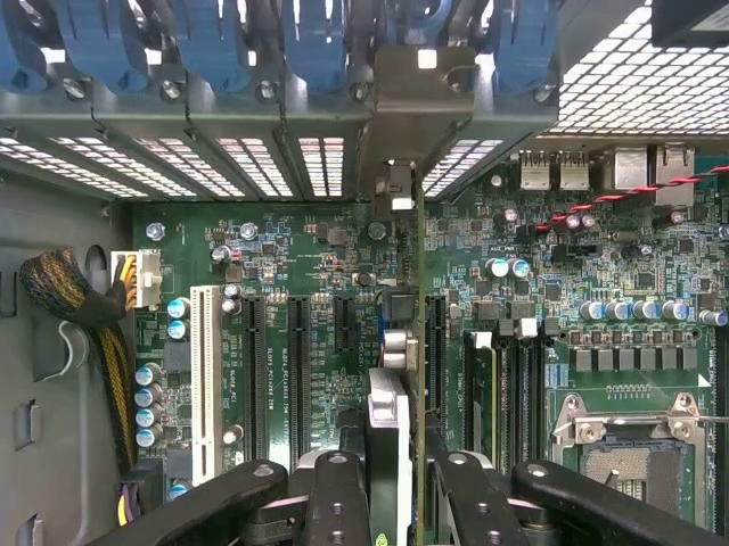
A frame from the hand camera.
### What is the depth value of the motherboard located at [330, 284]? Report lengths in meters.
approximately 0.207 m

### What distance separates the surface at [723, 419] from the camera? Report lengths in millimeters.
approximately 210 mm

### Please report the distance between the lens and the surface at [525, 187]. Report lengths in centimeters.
approximately 19.6 cm

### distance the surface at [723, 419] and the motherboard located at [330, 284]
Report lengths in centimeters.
approximately 19.7 cm

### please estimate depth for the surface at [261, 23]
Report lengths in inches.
approximately 3.5 in

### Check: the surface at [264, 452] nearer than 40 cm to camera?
yes

